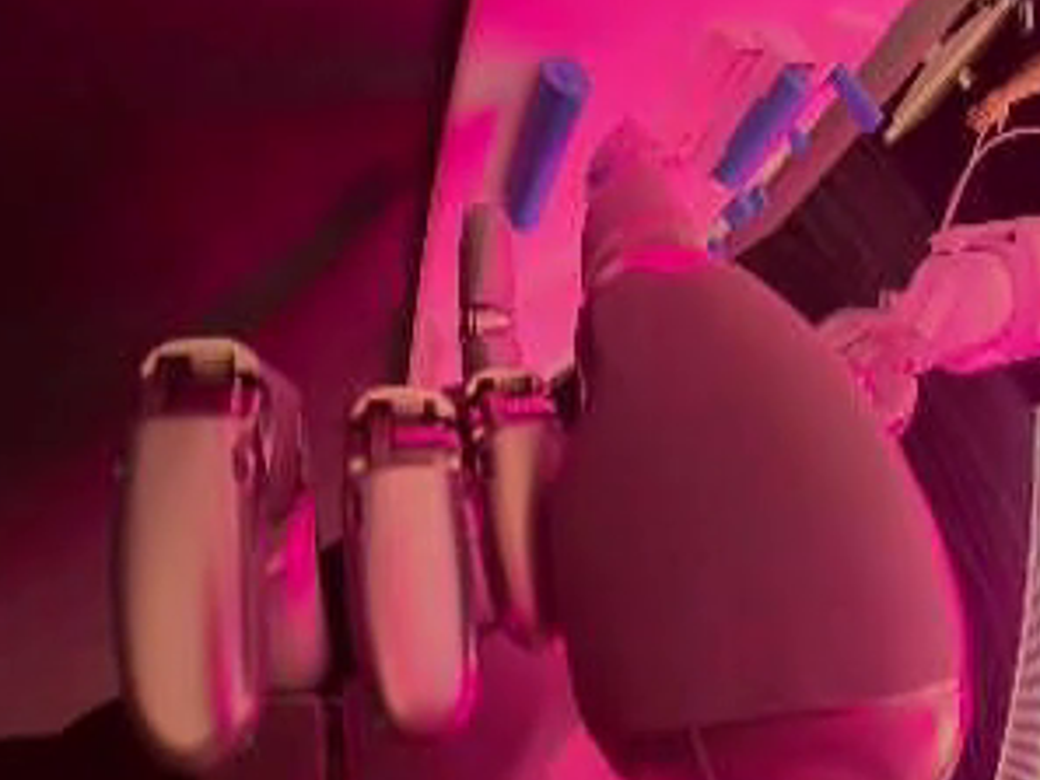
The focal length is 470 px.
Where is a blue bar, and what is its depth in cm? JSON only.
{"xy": [772, 113], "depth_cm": 19.9}
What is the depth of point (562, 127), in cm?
12.5
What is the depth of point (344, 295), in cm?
14.8
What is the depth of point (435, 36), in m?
0.100
